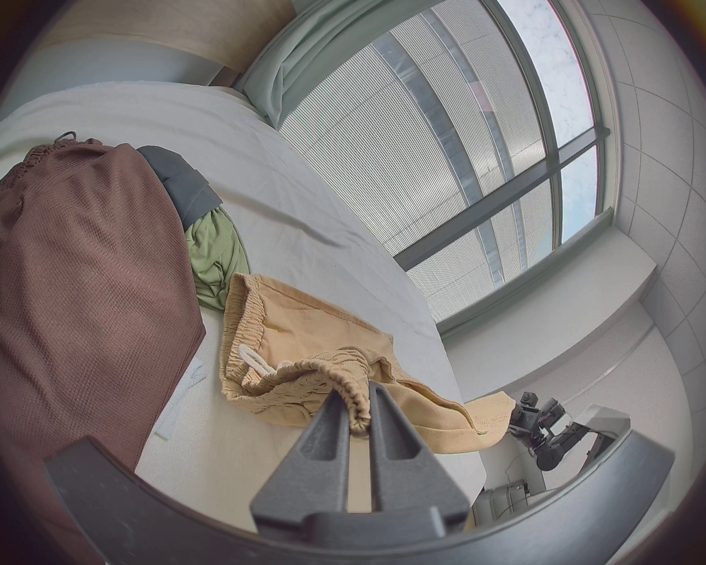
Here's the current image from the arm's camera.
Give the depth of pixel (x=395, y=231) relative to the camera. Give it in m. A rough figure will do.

1.42m

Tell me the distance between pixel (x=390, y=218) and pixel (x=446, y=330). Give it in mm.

1383mm

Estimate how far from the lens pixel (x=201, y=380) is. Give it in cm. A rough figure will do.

16cm

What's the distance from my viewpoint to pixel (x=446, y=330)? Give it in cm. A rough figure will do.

198cm

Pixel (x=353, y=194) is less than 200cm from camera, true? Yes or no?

yes

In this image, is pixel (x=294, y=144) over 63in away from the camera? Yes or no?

no

